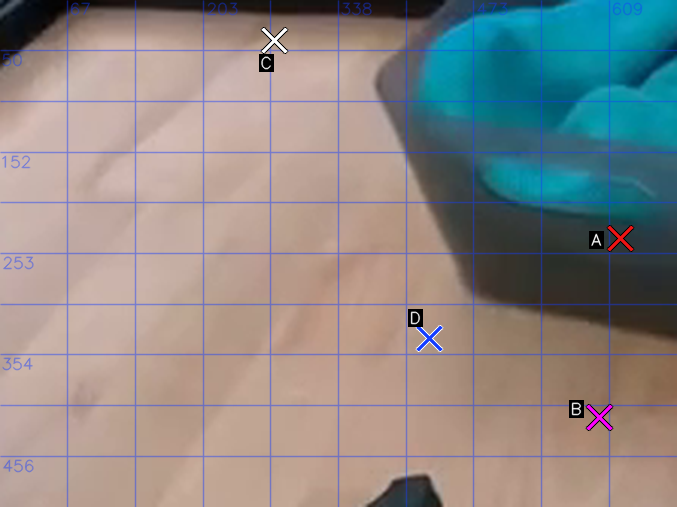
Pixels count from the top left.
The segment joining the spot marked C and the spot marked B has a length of thirty-one centimetres.
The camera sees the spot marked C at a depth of fifty-four centimetres.
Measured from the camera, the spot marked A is twenty-nine centimetres away.
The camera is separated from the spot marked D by thirty-five centimetres.
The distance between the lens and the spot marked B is thirty centimetres.
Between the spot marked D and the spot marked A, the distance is eight centimetres.
